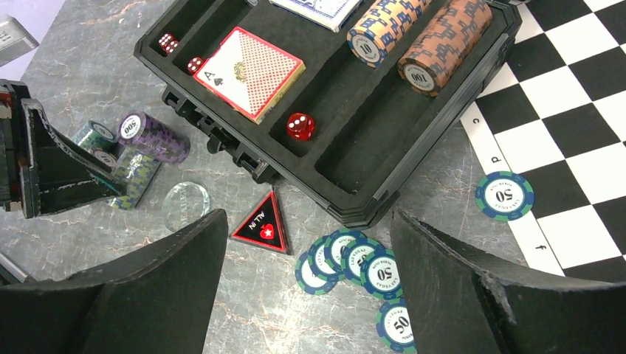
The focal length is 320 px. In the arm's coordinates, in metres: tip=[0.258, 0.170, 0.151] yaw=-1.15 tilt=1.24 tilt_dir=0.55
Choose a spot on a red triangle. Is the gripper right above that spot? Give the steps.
Red triangle: at (259, 231)
Spot straight below the gripper: (363, 245)
Gap right in the image ≈ -0.100 m
Gap up in the image ≈ 0.017 m
Image right, in the arm's axes = (cos(yaw), sin(yaw)) = (cos(-1.15), sin(-1.15)) = (0.408, -0.913)
Image up, in the arm's axes = (-sin(yaw), cos(yaw)) = (0.913, 0.408)
Move = gap right · image right + gap up · image up = -0.100 · (0.408, -0.913) + 0.017 · (0.913, 0.408) = (-0.025, 0.098) m
Goal = tip + move = (0.258, 0.170) + (-0.025, 0.098) = (0.233, 0.268) m
Distance to move = √((-0.025)² + 0.098²) = 0.101 m
Lined up (within 0.02 m)? 0.101 ≥ 0.02, so no
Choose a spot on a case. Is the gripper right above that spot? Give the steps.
Case: at (381, 123)
Spot straight below the gripper: (363, 245)
Gap right in the image ≈ 0.026 m
Gap up in the image ≈ 0.094 m
Image right, in the arm's axes = (cos(yaw), sin(yaw)) = (cos(-1.15), sin(-1.15)) = (0.408, -0.913)
Image up, in the arm's axes = (-sin(yaw), cos(yaw)) = (0.913, 0.408)
Move = gap right · image right + gap up · image up = 0.026 · (0.408, -0.913) + 0.094 · (0.913, 0.408) = (0.096, 0.015) m
Goal = tip + move = (0.258, 0.170) + (0.096, 0.015) = (0.354, 0.185) m
Distance to move = √(0.096² + 0.015²) = 0.097 m
Lined up (within 0.02 m)? 0.097 ≥ 0.02, so no
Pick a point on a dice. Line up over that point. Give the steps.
Dice: at (300, 123)
Spot straight below the gripper: (363, 245)
Gap right in the image ≈ -0.037 m
Gap up in the image ≈ 0.094 m
Image right, in the arm's axes = (cos(yaw), sin(yaw)) = (cos(-1.15), sin(-1.15)) = (0.408, -0.913)
Image up, in the arm's axes = (-sin(yaw), cos(yaw)) = (0.913, 0.408)
Move = gap right · image right + gap up · image up = -0.037 · (0.408, -0.913) + 0.094 · (0.913, 0.408) = (0.071, 0.072) m
Goal = tip + move = (0.258, 0.170) + (0.071, 0.072) = (0.329, 0.242) m
Distance to move = √(0.071² + 0.072²) = 0.101 m
Lined up already (within 0.02 m)? 0.101 ≥ 0.02, so no
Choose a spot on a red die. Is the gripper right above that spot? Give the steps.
Red die: at (173, 44)
Spot straight below the gripper: (363, 245)
Gap right in the image ≈ -0.186 m
Gap up in the image ≈ 0.216 m
Image right, in the arm's axes = (cos(yaw), sin(yaw)) = (cos(-1.15), sin(-1.15)) = (0.408, -0.913)
Image up, in the arm's axes = (-sin(yaw), cos(yaw)) = (0.913, 0.408)
Move = gap right · image right + gap up · image up = -0.186 · (0.408, -0.913) + 0.216 · (0.913, 0.408) = (0.121, 0.258) m
Goal = tip + move = (0.258, 0.170) + (0.121, 0.258) = (0.379, 0.428) m
Distance to move = √(0.121² + 0.258²) = 0.285 m
Lined up (within 0.02 m)? 0.285 ≥ 0.02, so no
